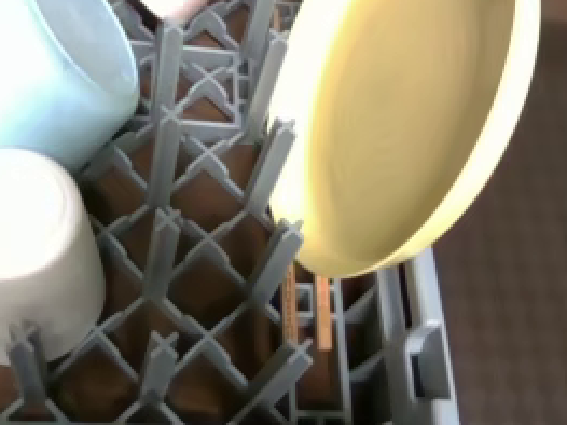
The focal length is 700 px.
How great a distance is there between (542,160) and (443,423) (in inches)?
10.09

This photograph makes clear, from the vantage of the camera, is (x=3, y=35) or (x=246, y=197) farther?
(x=246, y=197)

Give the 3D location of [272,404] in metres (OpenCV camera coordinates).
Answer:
(-0.006, 0.094, 0.342)

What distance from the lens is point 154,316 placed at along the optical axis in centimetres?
36.0

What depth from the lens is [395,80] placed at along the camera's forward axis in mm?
345

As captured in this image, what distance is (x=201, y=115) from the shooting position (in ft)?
1.39

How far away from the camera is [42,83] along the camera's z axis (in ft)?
0.96

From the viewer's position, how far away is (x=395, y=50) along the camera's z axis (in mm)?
349

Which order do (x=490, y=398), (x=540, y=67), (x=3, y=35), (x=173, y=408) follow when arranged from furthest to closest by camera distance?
(x=540, y=67) → (x=490, y=398) → (x=173, y=408) → (x=3, y=35)

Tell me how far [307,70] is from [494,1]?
13.4 cm

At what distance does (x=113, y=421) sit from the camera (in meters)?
0.32

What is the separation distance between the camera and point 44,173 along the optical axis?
0.27 metres

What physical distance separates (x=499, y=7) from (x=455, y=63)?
3.9 cm

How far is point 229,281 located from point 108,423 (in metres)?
0.10

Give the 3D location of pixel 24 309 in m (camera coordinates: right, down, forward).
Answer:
(-0.102, 0.038, 0.268)

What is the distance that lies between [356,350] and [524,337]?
0.11 m

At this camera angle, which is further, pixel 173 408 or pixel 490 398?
pixel 490 398

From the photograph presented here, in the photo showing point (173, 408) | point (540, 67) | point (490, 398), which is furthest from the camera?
point (540, 67)

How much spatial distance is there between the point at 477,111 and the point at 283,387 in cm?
14.9

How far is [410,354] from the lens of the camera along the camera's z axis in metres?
0.30

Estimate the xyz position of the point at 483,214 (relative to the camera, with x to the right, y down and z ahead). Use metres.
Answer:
(0.121, 0.002, 0.442)

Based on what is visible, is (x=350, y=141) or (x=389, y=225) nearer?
(x=389, y=225)

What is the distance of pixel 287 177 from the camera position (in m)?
0.38
